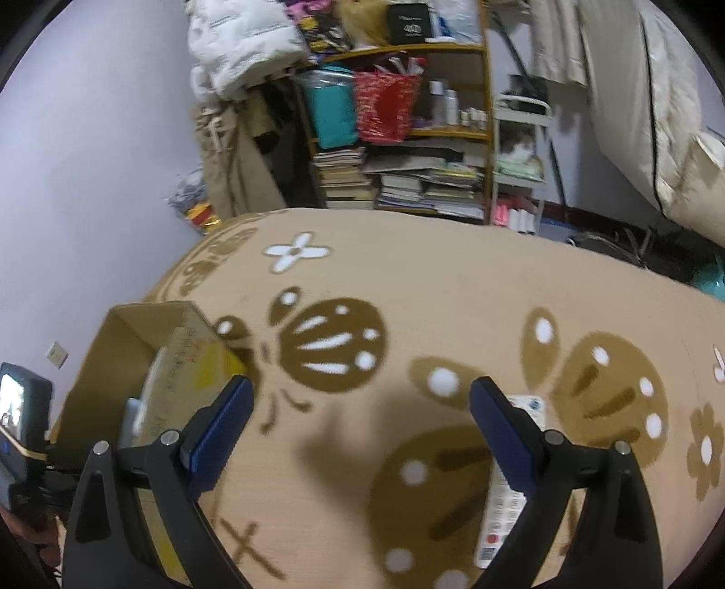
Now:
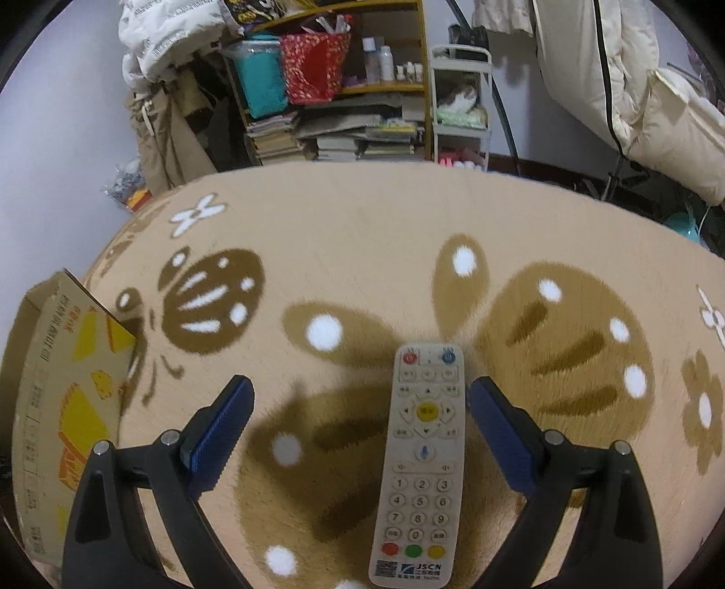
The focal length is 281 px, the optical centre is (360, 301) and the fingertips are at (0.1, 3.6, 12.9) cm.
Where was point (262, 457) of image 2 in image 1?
[392, 479]
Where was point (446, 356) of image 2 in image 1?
[533, 404]
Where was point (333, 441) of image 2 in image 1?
[450, 465]
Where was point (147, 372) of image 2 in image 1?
[264, 403]
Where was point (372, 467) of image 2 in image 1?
[479, 483]
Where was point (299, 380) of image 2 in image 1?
[425, 419]
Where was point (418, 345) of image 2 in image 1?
[513, 395]
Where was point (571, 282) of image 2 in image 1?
[616, 349]
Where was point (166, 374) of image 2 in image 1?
[289, 407]
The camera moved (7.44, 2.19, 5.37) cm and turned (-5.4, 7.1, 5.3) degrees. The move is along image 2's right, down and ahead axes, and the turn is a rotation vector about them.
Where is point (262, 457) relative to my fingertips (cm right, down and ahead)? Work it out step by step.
Match in image 1: (392, 479)
Lens distortion: too large to triangulate
Depth ≈ 14.6 cm
Right of the camera ≈ -6.1 cm
Down from the camera ≈ 9.6 cm
From the fingertips = (right, down, depth) − fingertips = (-6.1, 9.6, 14.6) − (0.1, 3.6, 12.9) = (-6.2, 6.0, 1.7) cm
Between the fingers? no
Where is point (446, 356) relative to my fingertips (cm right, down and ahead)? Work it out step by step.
Match in image 1: (533, 404)
Lens distortion: too large to triangulate
Depth ≈ 15.8 cm
Right of the camera ≈ 5.0 cm
Down from the camera ≈ 3.3 cm
From the fingertips = (right, down, depth) − fingertips = (5.0, 3.3, 15.8) − (0.1, 3.6, 12.9) = (4.9, -0.3, 2.9) cm
Between the fingers? no
